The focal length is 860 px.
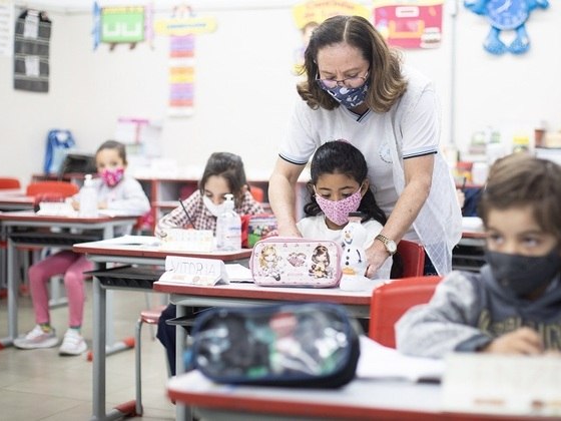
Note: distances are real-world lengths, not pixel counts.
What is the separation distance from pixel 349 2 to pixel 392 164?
473cm

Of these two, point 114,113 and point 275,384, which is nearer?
point 275,384

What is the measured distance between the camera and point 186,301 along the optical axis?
247 cm

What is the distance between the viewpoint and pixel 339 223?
2847mm

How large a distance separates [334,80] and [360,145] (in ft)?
0.96

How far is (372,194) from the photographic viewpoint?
2862 millimetres

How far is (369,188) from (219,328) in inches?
63.5

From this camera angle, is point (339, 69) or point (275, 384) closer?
point (275, 384)

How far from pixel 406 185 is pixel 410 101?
263mm

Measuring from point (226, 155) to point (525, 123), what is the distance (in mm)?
3412

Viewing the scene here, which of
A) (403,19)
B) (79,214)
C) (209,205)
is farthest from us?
(403,19)

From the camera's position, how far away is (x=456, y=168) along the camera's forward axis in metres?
6.64

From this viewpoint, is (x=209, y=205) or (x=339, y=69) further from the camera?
(x=209, y=205)

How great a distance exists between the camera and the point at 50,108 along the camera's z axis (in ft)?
26.9

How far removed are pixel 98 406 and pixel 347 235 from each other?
163 centimetres

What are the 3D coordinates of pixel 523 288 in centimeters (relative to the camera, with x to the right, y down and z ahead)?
(40, 13, 142)

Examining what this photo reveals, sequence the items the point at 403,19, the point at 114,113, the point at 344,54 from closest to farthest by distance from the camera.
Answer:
1. the point at 344,54
2. the point at 403,19
3. the point at 114,113

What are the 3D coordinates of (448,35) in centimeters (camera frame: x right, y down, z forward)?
(135, -141, 691)

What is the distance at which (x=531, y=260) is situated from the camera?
4.61 ft

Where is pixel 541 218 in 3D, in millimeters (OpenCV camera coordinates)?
(431, 12, 1411)

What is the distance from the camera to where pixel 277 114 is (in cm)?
757

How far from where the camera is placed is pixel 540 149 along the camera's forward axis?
653 centimetres

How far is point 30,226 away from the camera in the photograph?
532cm
